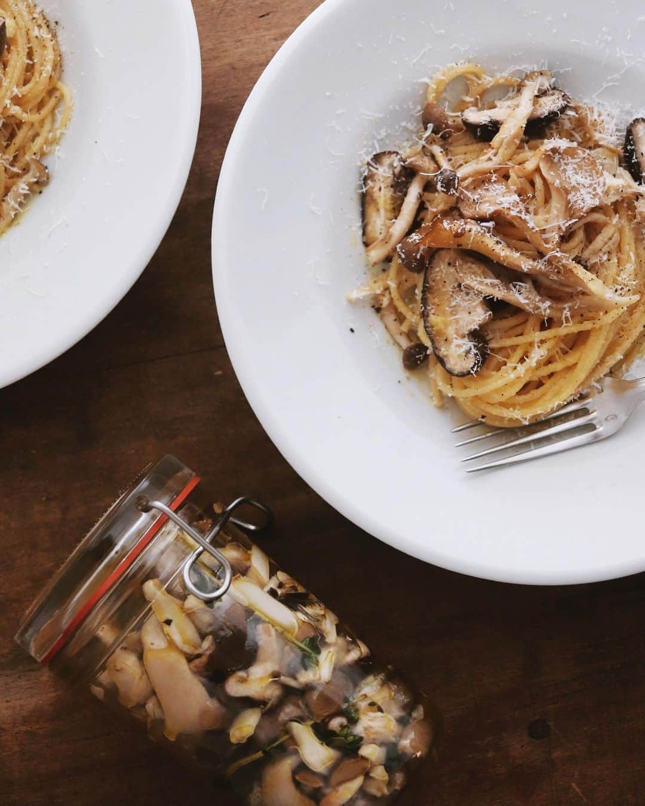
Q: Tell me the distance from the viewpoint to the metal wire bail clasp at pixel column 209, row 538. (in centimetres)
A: 39.5cm
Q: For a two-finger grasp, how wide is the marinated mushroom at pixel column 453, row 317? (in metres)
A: 0.026m
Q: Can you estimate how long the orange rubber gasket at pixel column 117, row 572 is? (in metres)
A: 0.088m
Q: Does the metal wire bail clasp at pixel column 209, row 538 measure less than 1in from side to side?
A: nope
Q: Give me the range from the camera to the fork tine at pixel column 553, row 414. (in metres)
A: 0.421m
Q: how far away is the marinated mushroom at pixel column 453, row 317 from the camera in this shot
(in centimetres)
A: 40.9cm
